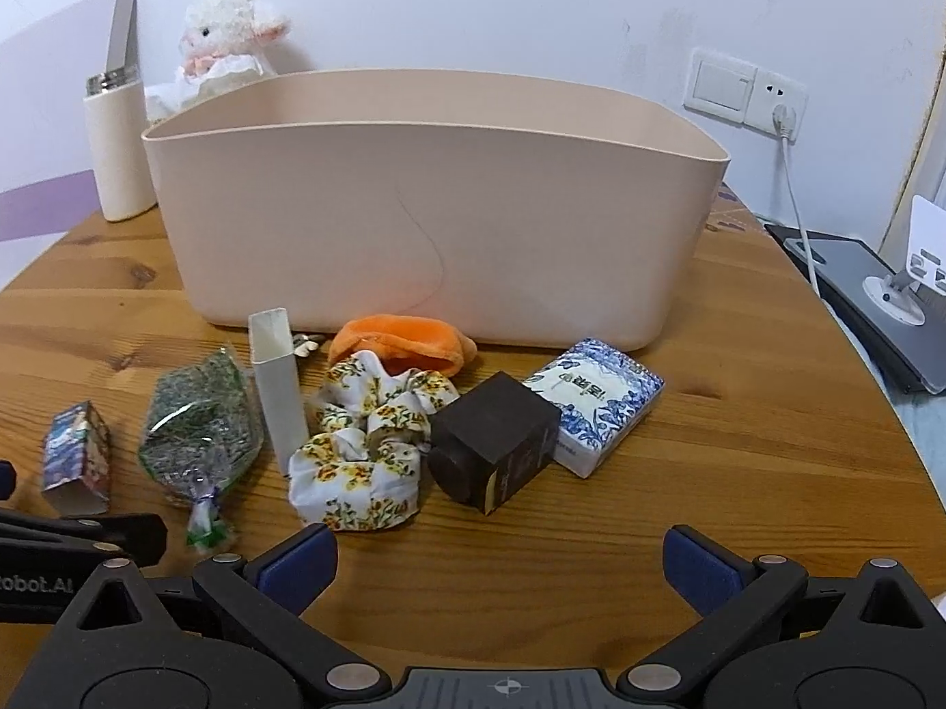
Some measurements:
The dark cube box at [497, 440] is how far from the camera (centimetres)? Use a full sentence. Measured from the camera, the dark cube box at [497, 440] is 17.9 centimetres away.
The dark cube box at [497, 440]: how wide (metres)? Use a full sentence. In reality, the dark cube box at [497, 440] is 0.052 metres wide.
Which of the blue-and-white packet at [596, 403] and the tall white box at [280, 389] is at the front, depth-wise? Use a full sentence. Between the blue-and-white packet at [596, 403] and the tall white box at [280, 389], the one closer to the camera is the tall white box.
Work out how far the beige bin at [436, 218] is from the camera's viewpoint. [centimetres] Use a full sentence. From the lens, the beige bin at [436, 218] is about 20.4 centimetres away.
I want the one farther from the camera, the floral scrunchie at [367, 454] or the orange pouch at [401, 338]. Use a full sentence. Of the floral scrunchie at [367, 454] and the orange pouch at [401, 338], the more distant from the viewpoint is the orange pouch.
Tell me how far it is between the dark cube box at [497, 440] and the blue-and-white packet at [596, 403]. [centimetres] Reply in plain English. Straight-line distance, the dark cube box at [497, 440] to the blue-and-white packet at [596, 403]: 5.4 centimetres.
